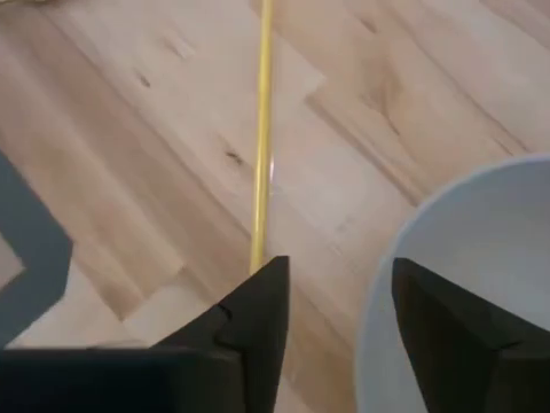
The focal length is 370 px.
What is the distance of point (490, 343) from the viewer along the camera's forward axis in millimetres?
57

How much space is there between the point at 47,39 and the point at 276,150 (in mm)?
172

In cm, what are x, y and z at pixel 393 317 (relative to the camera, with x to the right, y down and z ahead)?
(6.3, 5.9, 19.1)

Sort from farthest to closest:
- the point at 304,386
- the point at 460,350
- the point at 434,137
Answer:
1. the point at 434,137
2. the point at 304,386
3. the point at 460,350

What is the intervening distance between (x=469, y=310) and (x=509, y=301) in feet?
0.503

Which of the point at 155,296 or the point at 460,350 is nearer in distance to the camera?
the point at 460,350

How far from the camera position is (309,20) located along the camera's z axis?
24.3cm

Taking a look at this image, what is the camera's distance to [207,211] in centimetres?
21.7

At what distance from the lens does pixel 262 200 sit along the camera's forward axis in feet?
0.707

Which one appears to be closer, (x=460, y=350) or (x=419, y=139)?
(x=460, y=350)

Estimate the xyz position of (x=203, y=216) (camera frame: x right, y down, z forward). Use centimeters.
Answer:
(-4.0, 0.6, 21.6)

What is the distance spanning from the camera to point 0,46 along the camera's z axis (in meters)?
0.257

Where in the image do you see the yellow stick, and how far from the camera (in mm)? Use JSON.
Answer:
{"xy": [264, 137], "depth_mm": 225}

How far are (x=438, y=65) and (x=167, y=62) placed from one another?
0.173m

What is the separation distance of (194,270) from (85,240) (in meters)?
0.066

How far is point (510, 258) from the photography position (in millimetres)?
194

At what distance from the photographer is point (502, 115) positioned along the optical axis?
215mm

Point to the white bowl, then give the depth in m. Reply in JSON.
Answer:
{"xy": [535, 275], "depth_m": 0.191}

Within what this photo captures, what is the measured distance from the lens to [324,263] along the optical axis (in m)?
0.204
